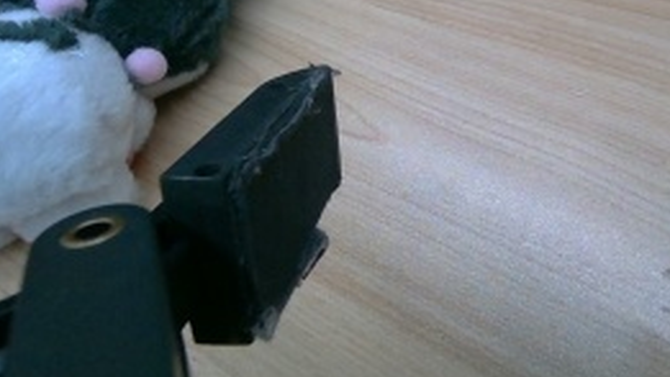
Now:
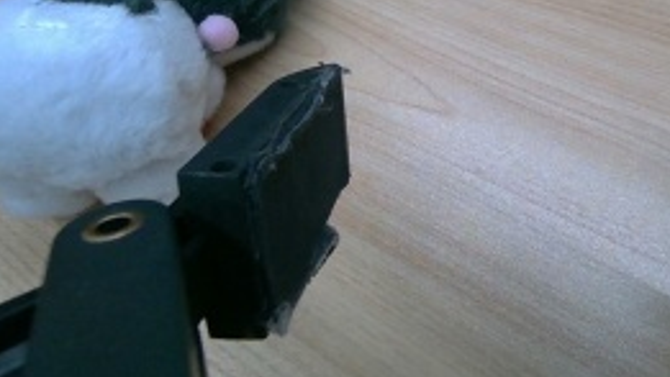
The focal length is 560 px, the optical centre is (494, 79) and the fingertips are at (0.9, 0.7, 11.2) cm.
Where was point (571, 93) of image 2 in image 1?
[494, 117]
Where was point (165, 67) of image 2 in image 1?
[86, 102]
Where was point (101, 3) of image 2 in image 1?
[19, 40]
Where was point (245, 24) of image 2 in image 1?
[174, 56]
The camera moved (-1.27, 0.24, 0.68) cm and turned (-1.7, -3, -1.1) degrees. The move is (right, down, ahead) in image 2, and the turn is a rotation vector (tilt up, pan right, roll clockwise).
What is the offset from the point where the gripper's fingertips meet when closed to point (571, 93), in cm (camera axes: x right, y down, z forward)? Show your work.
Same point in image 1: (494, 117)
Lens distortion: small
With the camera's turn undone = (494, 117) rotated by (1.7, 3, 1.1) degrees = (523, 101)
Shift in x = 523 - 571 = -48 px
Pixels from centre = 523 - 494 = 29 px
Depth = (focal length * move right - pixels from centre * move ahead) / shift = (560 * (-1.27) - 29 * 0.68) / (-48) = (-711.2 - 19.72) / (-48) = -730.92 / (-48) = 15.2 cm
Right of the camera = (x - centre x) * depth / focal length = (571 - 494) * 15.2 / 560 = 2.1 cm
Down from the camera = (y - centre y) * depth / focal length = (93 - 79) * 15.2 / 560 = 0.4 cm
Offset = (right, down, depth) - fingertips = (2.1, 0.4, 15.2) - (0.9, 0.7, 11.2) = (1.2, -0.3, 4.0) cm
Would closing now pinch that exact spot? no
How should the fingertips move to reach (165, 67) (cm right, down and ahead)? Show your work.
Same point in image 1: (86, 102)
Lens distortion: small
With the camera's turn undone = (86, 102) rotated by (1.7, 3, 1.1) degrees = (129, 78)
Shift in x = 129 - 165 = -36 px
Pixels from centre = 129 - 494 = -365 px
Depth = (focal length * move right - pixels from centre * move ahead) / shift = (560 * (-1.27) - (-365) * 0.68) / (-36) = (-711.2 - (-248.2)) / (-36) = -463 / (-36) = 12.9 cm
Right of the camera = (x - centre x) * depth / focal length = (165 - 494) * 12.9 / 560 = -7.6 cm
Down from the camera = (y - centre y) * depth / focal length = (67 - 79) * 12.9 / 560 = -0.3 cm
Offset = (right, down, depth) - fingertips = (-7.6, -0.3, 12.9) - (0.9, 0.7, 11.2) = (-8.5, -1.0, 1.7) cm
Would closing now pinch that exact spot? no
